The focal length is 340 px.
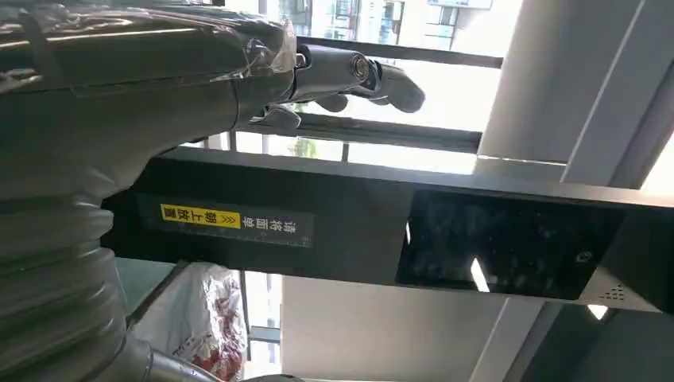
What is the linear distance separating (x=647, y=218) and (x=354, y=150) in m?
1.655

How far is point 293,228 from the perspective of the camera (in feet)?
1.298

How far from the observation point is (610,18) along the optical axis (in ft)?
4.676

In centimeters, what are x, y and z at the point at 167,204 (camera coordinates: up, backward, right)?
(-1.6, -39.1, -20.3)

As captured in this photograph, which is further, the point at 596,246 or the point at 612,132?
the point at 612,132

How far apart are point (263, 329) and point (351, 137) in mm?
1600

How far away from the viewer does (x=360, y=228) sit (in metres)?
0.390

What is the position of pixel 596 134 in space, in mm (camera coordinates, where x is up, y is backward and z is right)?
(268, -1587, 1199)

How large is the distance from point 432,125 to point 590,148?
2.478 feet

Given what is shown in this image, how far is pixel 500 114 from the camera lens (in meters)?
1.632

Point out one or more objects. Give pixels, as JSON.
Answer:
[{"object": "parcel", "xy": [203, 319]}]

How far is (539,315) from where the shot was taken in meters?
2.095

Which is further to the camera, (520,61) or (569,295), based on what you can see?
(520,61)

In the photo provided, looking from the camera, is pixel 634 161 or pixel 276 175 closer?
pixel 276 175

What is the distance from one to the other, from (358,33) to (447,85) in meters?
0.512

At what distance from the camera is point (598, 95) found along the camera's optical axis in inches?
60.80

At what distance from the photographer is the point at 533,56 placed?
150.8 cm

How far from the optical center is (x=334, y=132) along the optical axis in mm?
1876
